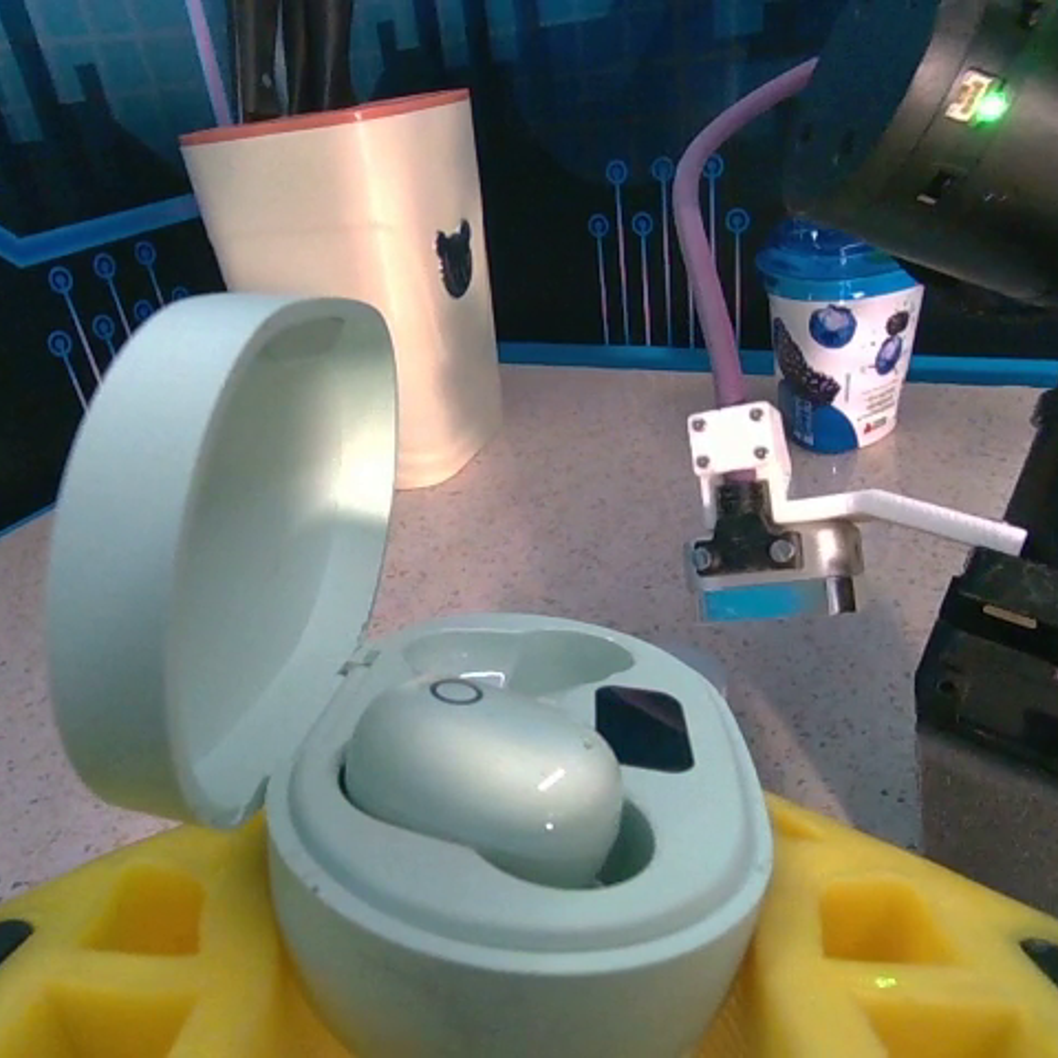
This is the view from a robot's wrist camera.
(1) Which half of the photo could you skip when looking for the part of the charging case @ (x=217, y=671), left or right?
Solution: right
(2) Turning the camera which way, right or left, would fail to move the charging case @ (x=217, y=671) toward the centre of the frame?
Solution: right
